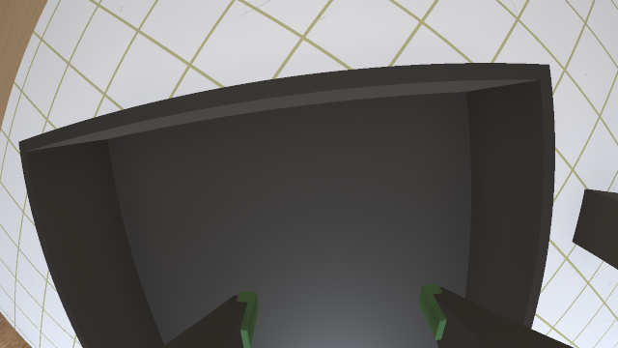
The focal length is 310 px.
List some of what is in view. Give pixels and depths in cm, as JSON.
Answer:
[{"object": "bin", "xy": [302, 205], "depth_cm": 20.0}]

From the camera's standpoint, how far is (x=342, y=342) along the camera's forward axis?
21.7 centimetres

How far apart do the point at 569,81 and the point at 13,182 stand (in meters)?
0.52

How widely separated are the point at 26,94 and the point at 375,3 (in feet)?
1.03

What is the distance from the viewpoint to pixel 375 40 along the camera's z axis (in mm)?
181

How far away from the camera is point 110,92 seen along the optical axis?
19.8 centimetres

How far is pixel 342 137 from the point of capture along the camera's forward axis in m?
0.19

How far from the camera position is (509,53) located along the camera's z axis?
0.17 meters

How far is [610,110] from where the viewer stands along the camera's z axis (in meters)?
0.17

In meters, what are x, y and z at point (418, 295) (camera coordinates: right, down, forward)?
(0.080, 0.089, 0.206)

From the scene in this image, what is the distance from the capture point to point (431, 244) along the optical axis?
199mm

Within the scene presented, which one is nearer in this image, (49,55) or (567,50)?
(567,50)

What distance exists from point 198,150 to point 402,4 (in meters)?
0.17

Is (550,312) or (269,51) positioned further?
(550,312)

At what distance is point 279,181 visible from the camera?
198 mm

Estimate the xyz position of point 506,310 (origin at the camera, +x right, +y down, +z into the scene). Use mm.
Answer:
(112, 78, 140)

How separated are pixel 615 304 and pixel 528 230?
0.902 ft
